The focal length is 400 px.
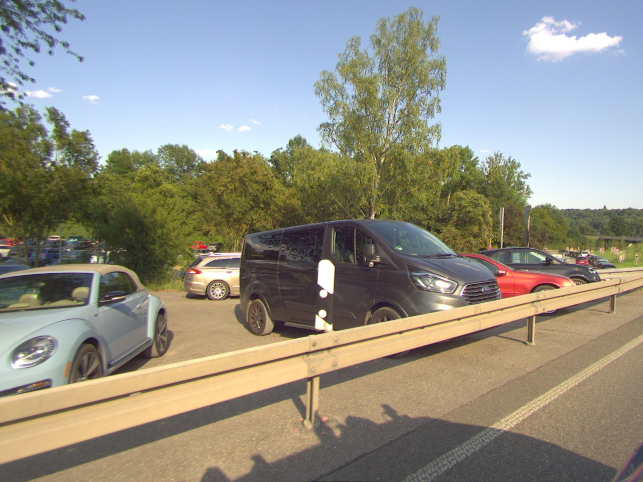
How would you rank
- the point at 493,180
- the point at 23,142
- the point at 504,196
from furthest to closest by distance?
the point at 493,180 → the point at 504,196 → the point at 23,142

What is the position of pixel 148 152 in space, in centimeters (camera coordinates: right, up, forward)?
(-3243, 1601, 7632)

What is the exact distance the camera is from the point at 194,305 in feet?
37.7

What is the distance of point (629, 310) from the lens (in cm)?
803

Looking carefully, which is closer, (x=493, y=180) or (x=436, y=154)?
(x=436, y=154)

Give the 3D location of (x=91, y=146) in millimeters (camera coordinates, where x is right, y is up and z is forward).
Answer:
(-15196, 6033, 27168)

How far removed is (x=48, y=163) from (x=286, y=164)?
39.9m

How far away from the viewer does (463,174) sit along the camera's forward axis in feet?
218

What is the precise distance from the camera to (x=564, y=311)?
326 inches

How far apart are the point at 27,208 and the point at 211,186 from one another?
1220 cm

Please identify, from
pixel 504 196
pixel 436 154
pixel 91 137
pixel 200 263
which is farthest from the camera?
pixel 504 196

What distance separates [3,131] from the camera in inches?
932

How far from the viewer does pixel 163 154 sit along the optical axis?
7399 cm

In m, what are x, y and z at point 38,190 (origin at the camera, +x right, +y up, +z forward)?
(-16.80, 2.89, 24.56)

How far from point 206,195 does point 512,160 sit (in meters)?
66.9

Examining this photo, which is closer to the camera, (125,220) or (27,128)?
(125,220)

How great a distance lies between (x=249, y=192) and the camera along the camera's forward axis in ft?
93.3

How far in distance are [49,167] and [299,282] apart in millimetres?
25473

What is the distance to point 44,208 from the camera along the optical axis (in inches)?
1024

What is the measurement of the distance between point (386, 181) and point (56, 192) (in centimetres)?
2064

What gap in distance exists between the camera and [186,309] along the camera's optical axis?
35.7 ft

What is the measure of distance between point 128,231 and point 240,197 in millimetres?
10965
